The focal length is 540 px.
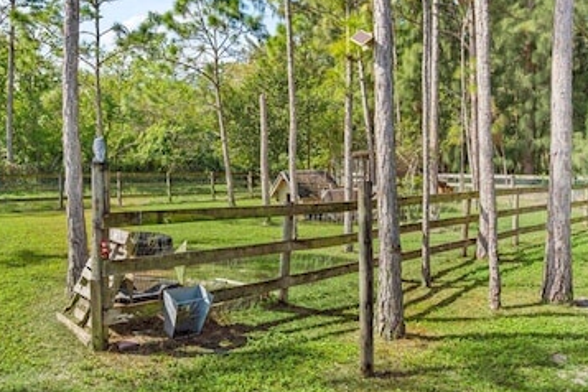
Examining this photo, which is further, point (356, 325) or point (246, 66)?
point (246, 66)

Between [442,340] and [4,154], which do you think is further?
[4,154]

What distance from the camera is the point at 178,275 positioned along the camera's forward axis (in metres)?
6.33

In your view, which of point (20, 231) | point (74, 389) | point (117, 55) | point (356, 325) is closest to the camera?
point (74, 389)

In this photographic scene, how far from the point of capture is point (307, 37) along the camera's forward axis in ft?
70.6

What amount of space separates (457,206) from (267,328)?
14496 mm

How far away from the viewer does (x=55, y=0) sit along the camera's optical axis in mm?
19856

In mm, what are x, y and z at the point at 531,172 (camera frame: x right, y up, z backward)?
(11000, 1204, -26505)

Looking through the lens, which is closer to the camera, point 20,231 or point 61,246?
point 61,246

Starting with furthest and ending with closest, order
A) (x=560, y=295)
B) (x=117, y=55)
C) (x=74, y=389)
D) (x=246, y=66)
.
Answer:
(x=246, y=66)
(x=117, y=55)
(x=560, y=295)
(x=74, y=389)

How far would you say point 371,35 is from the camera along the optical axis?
4.58 metres

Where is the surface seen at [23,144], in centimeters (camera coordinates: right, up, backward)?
(-1324, 253, -2522)

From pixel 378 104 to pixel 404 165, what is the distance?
2601 centimetres

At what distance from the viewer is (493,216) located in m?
6.22

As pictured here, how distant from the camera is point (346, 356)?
439 centimetres

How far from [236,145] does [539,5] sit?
13234 mm

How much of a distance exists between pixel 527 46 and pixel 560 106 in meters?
21.1

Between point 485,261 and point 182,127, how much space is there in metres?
20.3

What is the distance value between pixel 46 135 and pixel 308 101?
13.1 metres

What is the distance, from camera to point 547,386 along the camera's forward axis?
13.0 feet

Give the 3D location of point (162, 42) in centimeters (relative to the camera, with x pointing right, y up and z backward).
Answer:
(-422, 492, -1661)

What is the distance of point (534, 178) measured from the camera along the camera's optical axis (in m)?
22.5

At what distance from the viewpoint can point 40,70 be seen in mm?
26053
